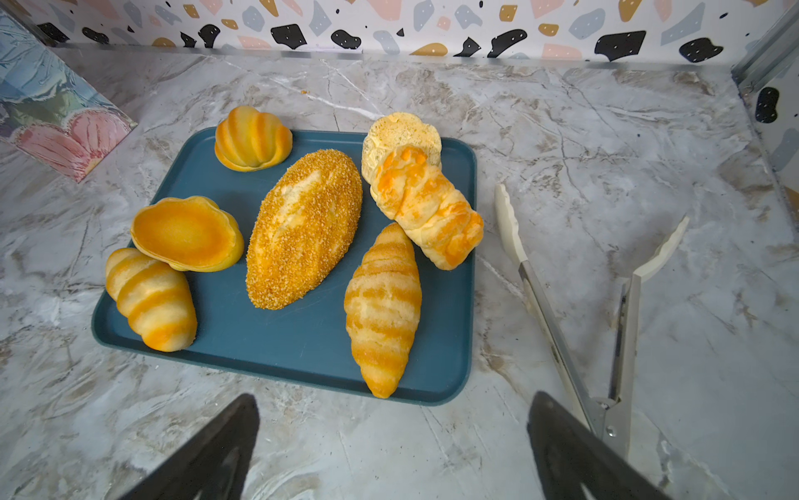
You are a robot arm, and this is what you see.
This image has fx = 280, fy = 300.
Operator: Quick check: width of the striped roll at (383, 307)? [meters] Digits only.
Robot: 0.063
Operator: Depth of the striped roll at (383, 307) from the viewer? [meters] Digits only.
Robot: 0.223
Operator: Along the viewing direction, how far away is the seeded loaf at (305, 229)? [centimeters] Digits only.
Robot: 24.5
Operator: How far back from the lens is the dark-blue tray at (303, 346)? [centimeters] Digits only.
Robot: 26.4
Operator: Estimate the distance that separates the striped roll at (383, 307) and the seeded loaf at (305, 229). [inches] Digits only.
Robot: 3.7
